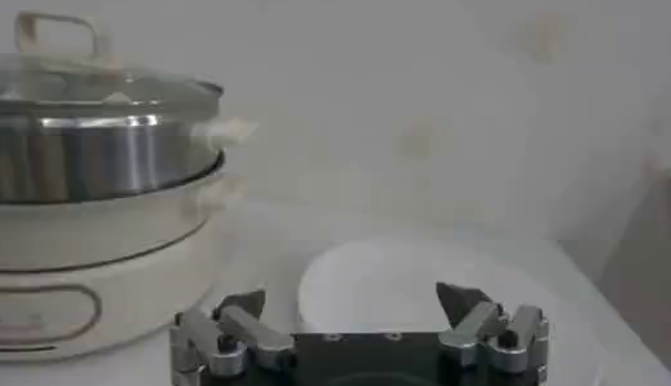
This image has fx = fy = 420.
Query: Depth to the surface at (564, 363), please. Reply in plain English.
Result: It's 399mm away.
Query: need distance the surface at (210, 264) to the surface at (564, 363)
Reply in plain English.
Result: Approximately 371mm.
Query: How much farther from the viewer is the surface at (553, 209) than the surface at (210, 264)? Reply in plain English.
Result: Looks like 254mm.
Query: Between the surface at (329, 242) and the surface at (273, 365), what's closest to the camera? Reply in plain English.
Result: The surface at (273, 365).
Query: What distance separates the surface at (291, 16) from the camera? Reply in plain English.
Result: About 667mm.
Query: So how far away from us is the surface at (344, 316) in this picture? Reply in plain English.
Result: 448mm or so.
